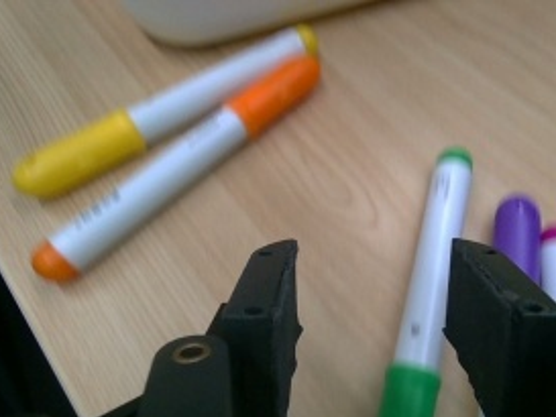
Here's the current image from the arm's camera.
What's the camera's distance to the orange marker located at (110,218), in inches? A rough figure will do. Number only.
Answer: 6
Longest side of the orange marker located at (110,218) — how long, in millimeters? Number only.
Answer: 134
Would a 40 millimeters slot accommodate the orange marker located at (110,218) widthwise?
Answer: yes
